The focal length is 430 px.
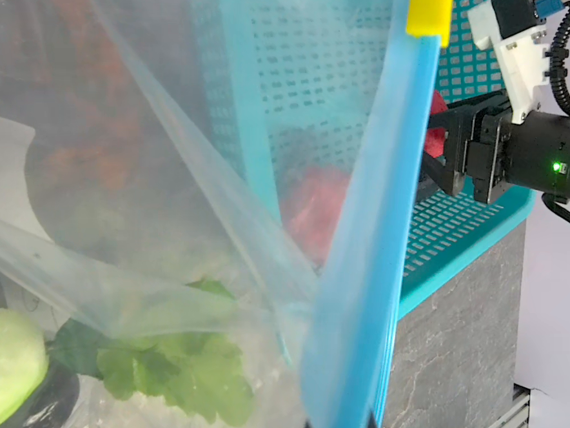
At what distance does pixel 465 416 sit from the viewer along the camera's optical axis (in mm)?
610

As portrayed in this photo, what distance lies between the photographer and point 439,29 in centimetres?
9.1

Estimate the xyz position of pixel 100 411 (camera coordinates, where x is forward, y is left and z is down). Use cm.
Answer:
(26.9, 10.2, 10.3)

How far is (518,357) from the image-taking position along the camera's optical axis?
771mm

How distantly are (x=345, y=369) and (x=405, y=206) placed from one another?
1.20 inches

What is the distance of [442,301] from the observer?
1.776ft

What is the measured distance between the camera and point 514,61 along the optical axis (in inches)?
11.61

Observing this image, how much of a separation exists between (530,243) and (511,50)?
21.22 inches

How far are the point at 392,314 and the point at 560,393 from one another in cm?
82.6

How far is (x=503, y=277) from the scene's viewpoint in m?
0.654

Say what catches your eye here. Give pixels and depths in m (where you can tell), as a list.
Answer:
- clear zip-top bag [173,133]
- yellow slider [431,0]: 0.091 m

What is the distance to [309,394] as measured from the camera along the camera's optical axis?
0.267 ft

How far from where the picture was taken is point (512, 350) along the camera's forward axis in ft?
2.304

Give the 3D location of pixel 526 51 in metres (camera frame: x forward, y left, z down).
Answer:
(0.293, -0.177, -0.111)
